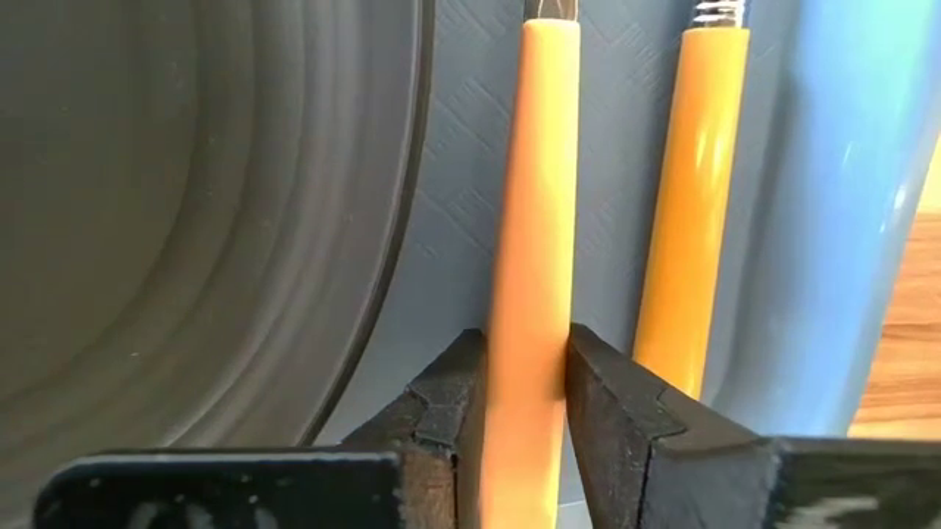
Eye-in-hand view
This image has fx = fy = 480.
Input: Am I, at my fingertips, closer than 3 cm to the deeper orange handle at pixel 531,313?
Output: Yes.
